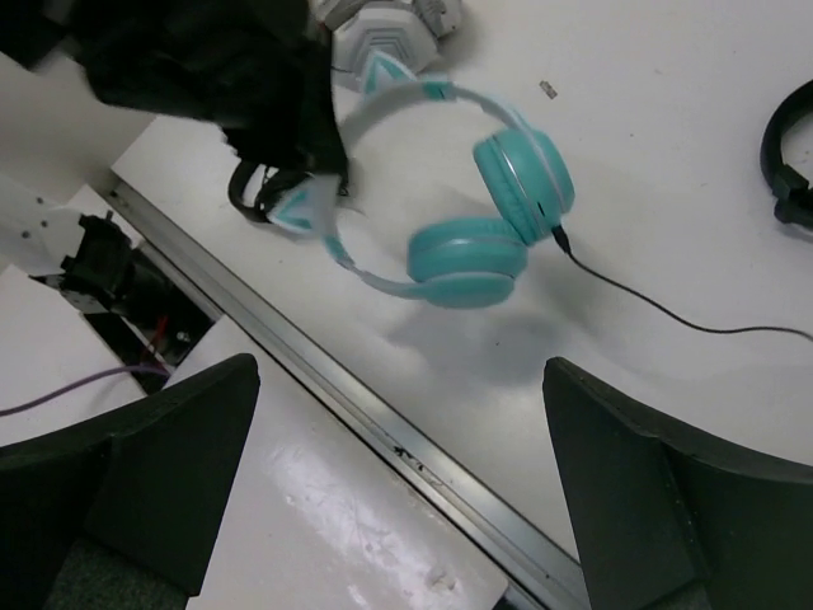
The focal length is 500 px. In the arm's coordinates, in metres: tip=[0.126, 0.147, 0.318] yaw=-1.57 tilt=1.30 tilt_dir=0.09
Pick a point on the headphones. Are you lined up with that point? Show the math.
Headphones: pixel (792, 191)
Spot straight below the gripper: (528, 467)
Offset right in the picture ≈ 0.235 m
Offset up in the picture ≈ 0.204 m
Picture right, in the arm's axes = (cos(yaw), sin(yaw)) = (cos(-1.57), sin(-1.57)) = (0.001, -1.000)
Picture up, in the arm's axes = (-sin(yaw), cos(yaw)) = (1.000, 0.001)
Move = offset right × picture right + offset up × picture up = 0.235 × (0.001, -1.000) + 0.204 × (1.000, 0.001) = (0.204, -0.235) m
Target = tip + move = (0.126, 0.147) + (0.204, -0.235) = (0.330, -0.088) m
Distance to move = √(0.204² + (-0.235)²) = 0.311 m
Lined up (within 0.02 m)? 0.311 ≥ 0.02, so no
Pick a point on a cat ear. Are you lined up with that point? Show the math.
Cat ear: pixel (385, 70)
Spot straight below the gripper: (528, 467)
Offset right in the picture ≈ -0.071 m
Offset up in the picture ≈ 0.301 m
Picture right, in the arm's axes = (cos(yaw), sin(yaw)) = (cos(-1.57), sin(-1.57)) = (0.001, -1.000)
Picture up, in the arm's axes = (-sin(yaw), cos(yaw)) = (1.000, 0.001)
Move = offset right × picture right + offset up × picture up = -0.071 × (0.001, -1.000) + 0.301 × (1.000, 0.001) = (0.301, 0.071) m
Target = tip + move = (0.126, 0.147) + (0.301, 0.071) = (0.427, 0.218) m
Distance to move = √(0.301² + 0.071²) = 0.309 m
Lined up (within 0.02 m)? 0.309 ≥ 0.02, so no
